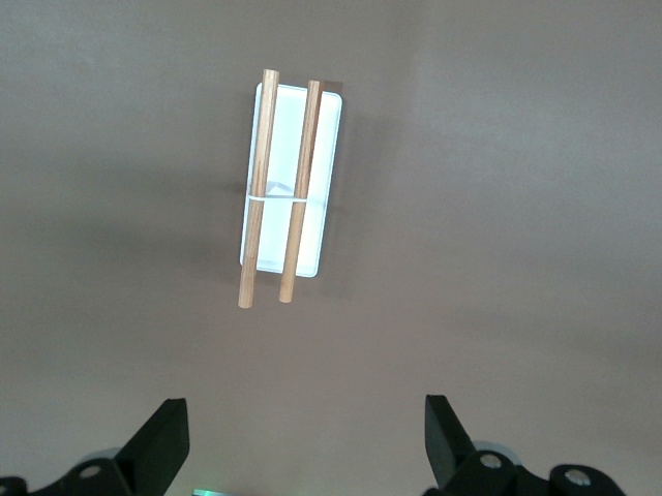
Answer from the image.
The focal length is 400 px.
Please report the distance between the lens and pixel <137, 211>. 53.0 cm
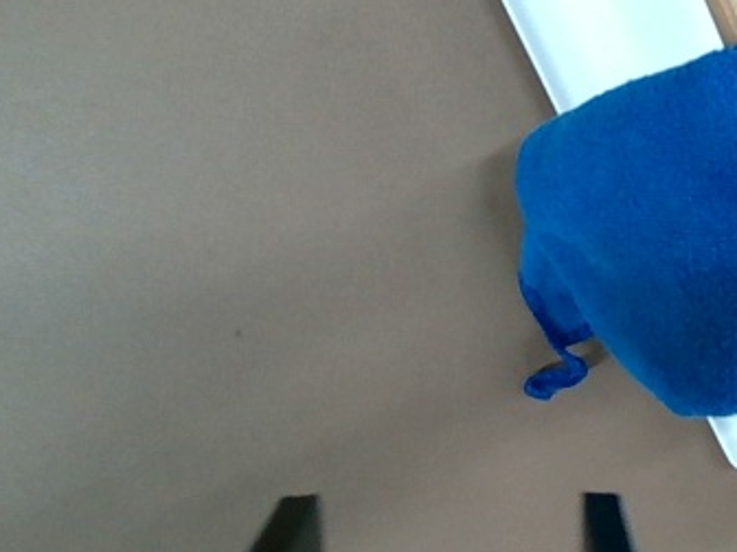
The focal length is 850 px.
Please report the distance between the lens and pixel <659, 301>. 19.3 cm
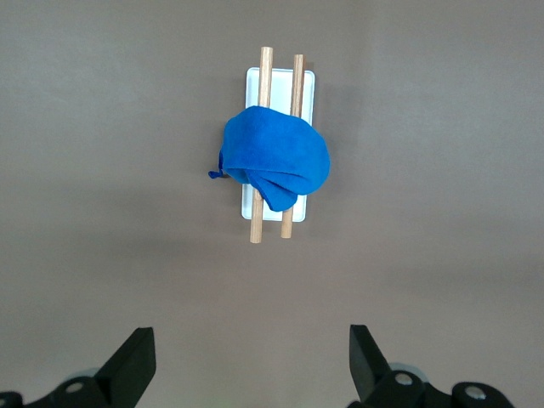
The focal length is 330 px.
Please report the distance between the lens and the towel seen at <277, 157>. 39.7 cm
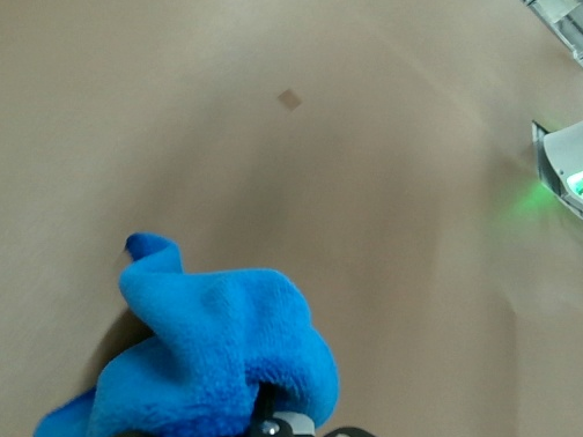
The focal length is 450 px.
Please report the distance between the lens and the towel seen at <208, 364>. 12.6 cm
